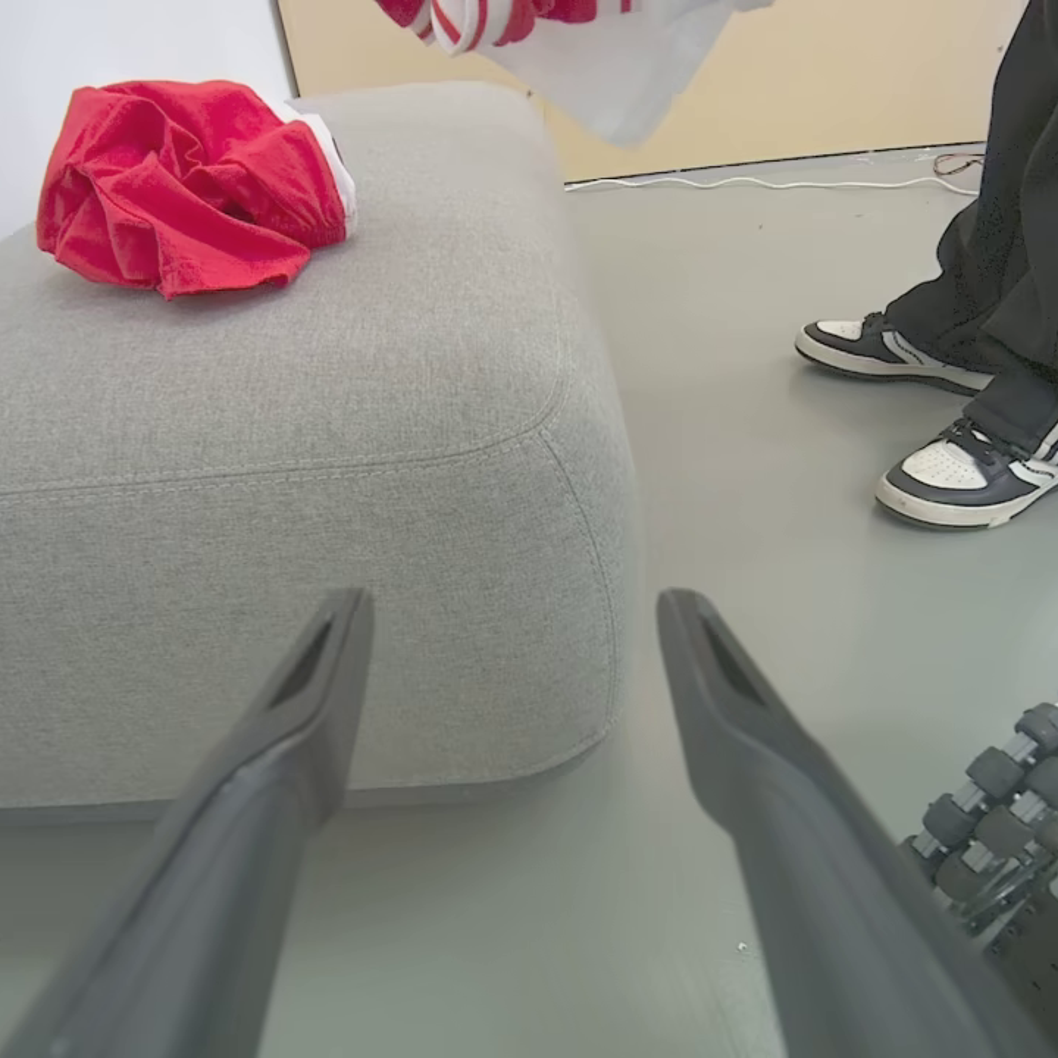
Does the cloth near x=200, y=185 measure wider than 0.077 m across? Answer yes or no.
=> yes
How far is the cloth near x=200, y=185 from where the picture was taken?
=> 15.5 in
